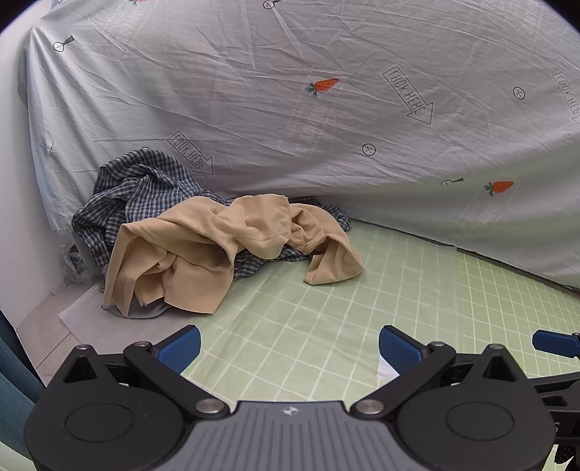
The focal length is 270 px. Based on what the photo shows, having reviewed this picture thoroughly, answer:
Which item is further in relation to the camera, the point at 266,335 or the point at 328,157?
the point at 328,157

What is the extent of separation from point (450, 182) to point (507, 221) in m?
0.171

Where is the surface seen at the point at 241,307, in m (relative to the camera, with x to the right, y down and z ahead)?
(-0.077, 0.070, 0.423)

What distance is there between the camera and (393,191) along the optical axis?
0.551 metres

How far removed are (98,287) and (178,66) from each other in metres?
0.490

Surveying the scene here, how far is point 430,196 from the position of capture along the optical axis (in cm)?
52.6

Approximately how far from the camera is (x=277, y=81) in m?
0.497

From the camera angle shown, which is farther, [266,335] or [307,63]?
[307,63]

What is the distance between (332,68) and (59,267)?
0.709 m

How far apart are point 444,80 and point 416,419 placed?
23.50 inches

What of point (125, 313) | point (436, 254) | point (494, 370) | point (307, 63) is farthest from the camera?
point (436, 254)

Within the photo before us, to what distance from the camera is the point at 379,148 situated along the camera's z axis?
0.519m

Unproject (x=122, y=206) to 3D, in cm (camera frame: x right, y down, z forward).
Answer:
(-30.3, -10.3, 41.8)

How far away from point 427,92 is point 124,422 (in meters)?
0.621

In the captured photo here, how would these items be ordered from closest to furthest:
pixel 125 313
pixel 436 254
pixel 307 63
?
pixel 125 313
pixel 307 63
pixel 436 254

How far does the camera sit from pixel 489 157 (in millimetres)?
409

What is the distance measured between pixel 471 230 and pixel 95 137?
32.12 inches

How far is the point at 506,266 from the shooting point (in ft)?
1.725

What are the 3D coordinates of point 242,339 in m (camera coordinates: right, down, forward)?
(-0.067, 0.109, 0.373)

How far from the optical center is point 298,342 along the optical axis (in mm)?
372

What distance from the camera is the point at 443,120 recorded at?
0.431 meters

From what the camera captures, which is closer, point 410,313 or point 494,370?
point 494,370

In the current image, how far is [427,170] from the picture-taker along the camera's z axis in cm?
48.8
